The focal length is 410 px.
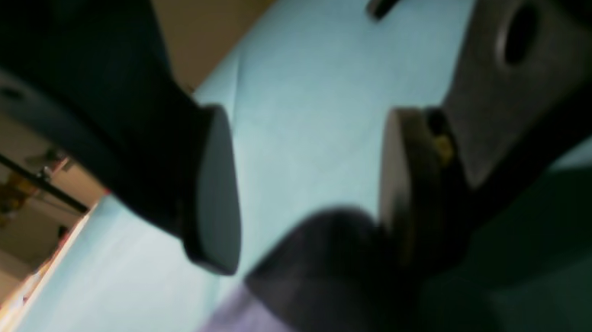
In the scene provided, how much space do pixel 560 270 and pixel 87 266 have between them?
54.3 centimetres

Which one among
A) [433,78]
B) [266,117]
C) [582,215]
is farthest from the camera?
[266,117]

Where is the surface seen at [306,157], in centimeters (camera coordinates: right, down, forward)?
(0.5, -0.5, 21.6)

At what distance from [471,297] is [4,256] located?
16.523ft

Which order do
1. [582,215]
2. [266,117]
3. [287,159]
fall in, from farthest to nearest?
[266,117]
[287,159]
[582,215]

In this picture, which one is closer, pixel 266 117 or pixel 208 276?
pixel 208 276

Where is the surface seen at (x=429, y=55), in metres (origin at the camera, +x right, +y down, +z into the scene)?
(0.060, -0.049, 0.188)

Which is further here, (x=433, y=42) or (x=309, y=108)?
(x=309, y=108)

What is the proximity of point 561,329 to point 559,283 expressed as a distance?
11 mm

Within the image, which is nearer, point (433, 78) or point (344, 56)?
point (433, 78)

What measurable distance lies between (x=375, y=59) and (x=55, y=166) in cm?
498.0

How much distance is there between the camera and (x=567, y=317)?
82 millimetres

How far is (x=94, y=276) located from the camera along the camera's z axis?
445 mm

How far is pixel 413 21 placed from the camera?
23.0cm

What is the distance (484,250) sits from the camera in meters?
0.105

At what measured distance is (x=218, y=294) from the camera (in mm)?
190

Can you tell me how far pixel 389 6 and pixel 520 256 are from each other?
215 mm

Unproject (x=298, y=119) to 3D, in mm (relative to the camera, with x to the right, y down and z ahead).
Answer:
(2, -30, 267)

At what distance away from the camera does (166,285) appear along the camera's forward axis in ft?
0.824

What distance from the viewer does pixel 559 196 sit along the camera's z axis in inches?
4.01

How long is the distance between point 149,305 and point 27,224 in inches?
188.10

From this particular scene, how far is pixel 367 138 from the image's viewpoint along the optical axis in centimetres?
17.7

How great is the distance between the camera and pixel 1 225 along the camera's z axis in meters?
4.195
